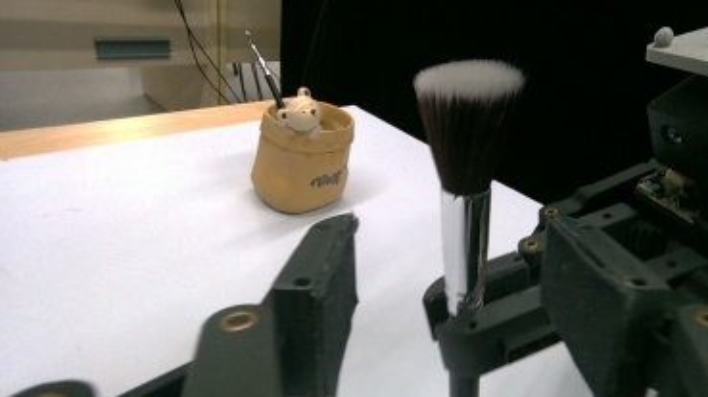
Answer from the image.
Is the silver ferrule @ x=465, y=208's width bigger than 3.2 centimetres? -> No
